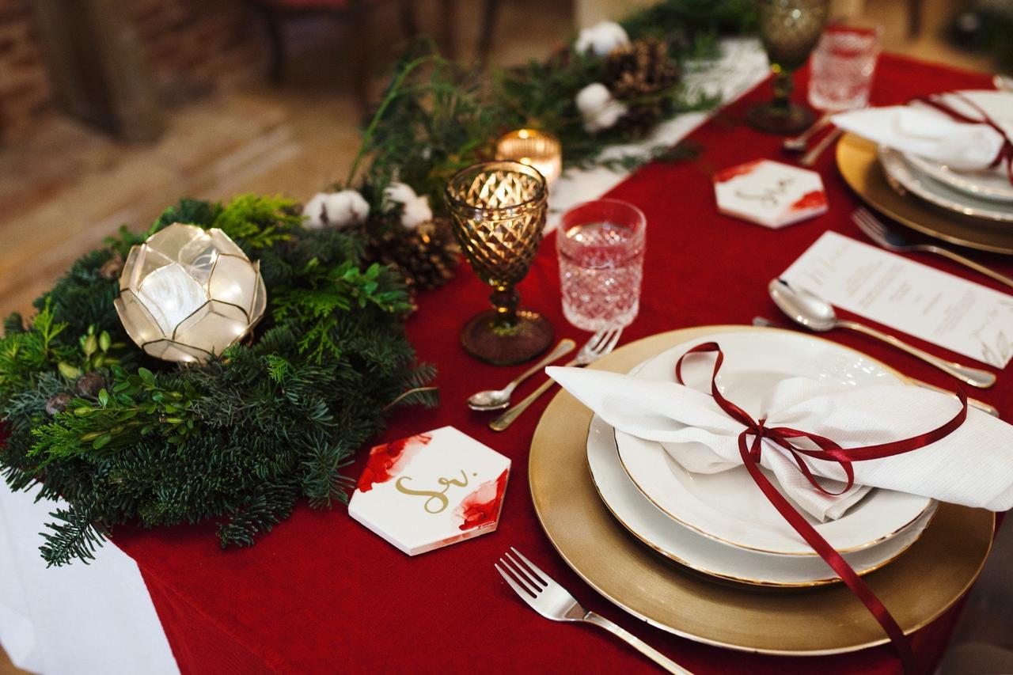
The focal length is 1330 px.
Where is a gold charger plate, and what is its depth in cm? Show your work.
Position in the image: (715, 597)
Endpoints: (532, 487), (945, 609)
Size in the image = √((945 - 532)² + (609 - 487)²) = 431 px
Actual size ≈ 26.4 cm
Distance = focal length · actual size / size in the image = 1330 · 26.4 / 431 = 81.5 cm
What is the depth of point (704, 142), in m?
1.38
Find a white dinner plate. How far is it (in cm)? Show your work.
Position in the image: (709, 548)
Endpoints: (600, 494), (885, 563)
Size in the image = √((885 - 600)² + (563 - 494)²) = 293 px
Actual size ≈ 17.9 cm
Distance = focal length · actual size / size in the image = 1330 · 17.9 / 293 = 81.3 cm
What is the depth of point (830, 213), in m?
1.22
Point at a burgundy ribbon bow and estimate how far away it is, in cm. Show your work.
Position in the image: (803, 468)
Endpoints: (709, 343), (912, 668)
Size in the image = √((912 - 709)² + (668 - 343)²) = 383 px
Actual size ≈ 23.7 cm
Distance = focal length · actual size / size in the image = 1330 · 23.7 / 383 = 82.3 cm
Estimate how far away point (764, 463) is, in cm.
84.2
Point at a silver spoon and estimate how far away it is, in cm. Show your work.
Position in the image: (829, 321)
Endpoints: (767, 287), (992, 384)
Size in the image = √((992 - 767)² + (384 - 287)²) = 245 px
Actual size ≈ 19.5 cm
Distance = focal length · actual size / size in the image = 1330 · 19.5 / 245 = 105.9 cm
